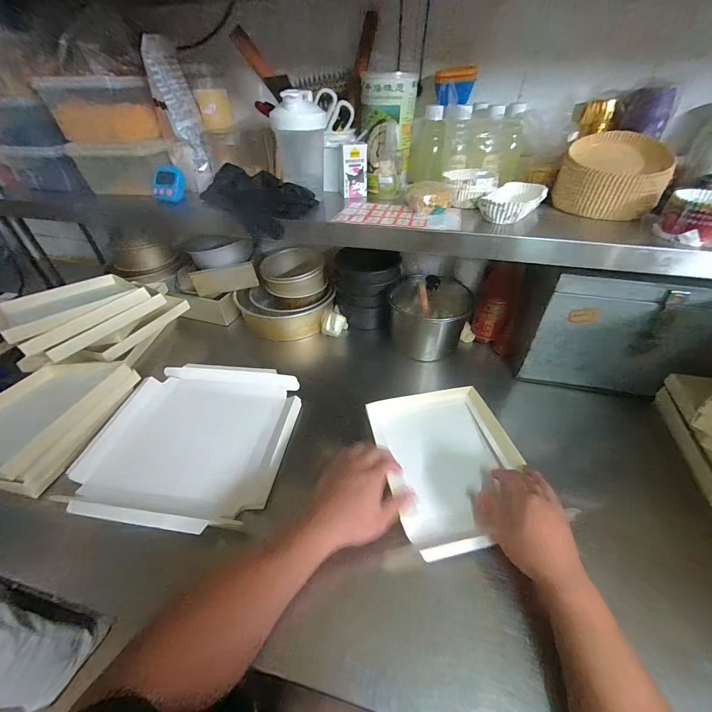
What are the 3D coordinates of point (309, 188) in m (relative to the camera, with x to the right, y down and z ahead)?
(-0.089, -0.324, 0.626)

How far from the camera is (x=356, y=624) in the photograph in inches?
15.68

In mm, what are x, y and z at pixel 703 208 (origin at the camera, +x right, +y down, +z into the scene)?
(449, -191, 419)

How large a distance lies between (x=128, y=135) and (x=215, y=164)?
15.4 centimetres

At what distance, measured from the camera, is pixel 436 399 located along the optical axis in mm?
651

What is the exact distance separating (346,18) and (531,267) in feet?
1.852

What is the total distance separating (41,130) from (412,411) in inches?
35.87

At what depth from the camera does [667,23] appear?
1.639ft

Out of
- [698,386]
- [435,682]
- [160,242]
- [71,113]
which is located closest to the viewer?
[435,682]

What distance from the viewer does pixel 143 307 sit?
677mm

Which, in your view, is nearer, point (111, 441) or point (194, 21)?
point (111, 441)

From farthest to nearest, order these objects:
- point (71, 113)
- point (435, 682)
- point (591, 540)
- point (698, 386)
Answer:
1. point (71, 113)
2. point (698, 386)
3. point (591, 540)
4. point (435, 682)

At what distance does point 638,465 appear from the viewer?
60.1 centimetres

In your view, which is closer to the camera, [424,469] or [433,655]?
[433,655]

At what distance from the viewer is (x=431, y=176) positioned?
24.53 inches

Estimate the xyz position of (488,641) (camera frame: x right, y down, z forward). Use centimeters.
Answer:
(15.3, 32.9, 37.4)

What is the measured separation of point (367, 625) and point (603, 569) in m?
0.319

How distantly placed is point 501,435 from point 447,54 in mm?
702

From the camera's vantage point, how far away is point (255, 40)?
56.8 cm

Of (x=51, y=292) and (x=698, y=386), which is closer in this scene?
(x=698, y=386)

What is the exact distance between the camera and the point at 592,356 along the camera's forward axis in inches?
24.59

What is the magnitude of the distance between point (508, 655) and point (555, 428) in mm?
455

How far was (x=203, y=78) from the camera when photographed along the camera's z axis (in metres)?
0.653
